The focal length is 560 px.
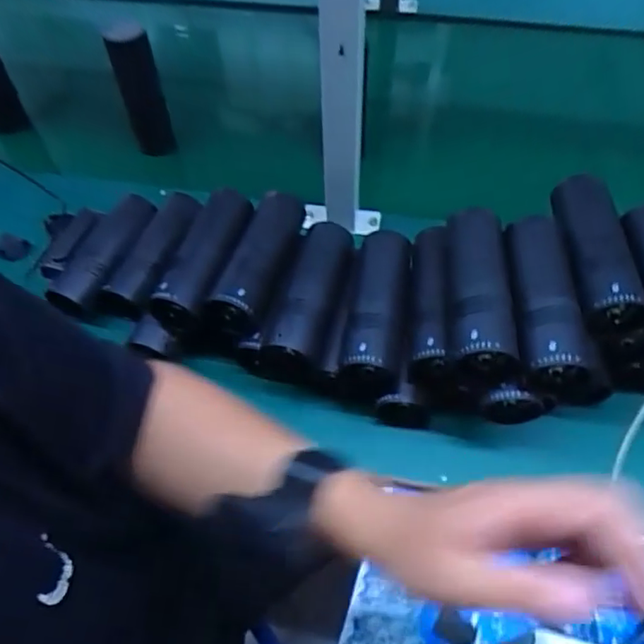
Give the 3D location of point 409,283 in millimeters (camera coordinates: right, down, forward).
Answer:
(91, -40, 580)

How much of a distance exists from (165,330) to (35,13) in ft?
2.941

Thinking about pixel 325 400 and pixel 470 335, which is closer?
pixel 470 335

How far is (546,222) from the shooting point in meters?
0.523

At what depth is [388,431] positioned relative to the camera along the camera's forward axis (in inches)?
22.84

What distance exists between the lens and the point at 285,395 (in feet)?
1.959

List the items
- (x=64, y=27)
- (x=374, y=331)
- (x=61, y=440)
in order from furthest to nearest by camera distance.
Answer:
(x=64, y=27) → (x=374, y=331) → (x=61, y=440)

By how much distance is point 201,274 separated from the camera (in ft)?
1.859

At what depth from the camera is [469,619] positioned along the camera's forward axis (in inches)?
19.04

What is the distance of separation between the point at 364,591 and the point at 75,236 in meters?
0.541

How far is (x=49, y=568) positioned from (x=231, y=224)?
393 millimetres

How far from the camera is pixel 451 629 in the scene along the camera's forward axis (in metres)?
0.486

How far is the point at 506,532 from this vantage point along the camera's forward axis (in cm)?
27.2

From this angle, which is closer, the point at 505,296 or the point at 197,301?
the point at 505,296

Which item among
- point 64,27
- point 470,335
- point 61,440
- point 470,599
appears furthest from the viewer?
point 64,27

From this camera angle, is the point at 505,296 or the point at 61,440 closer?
the point at 61,440

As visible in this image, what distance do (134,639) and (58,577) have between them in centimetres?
12.5

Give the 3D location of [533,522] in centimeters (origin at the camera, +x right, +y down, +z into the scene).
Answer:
(10.1, 9.6, 26.9)

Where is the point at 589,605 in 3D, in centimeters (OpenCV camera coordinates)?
(12.4, 13.2, 26.1)

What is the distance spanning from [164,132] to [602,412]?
666mm

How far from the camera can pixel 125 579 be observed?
39.6cm

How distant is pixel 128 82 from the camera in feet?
2.458

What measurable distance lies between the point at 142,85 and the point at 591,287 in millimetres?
606
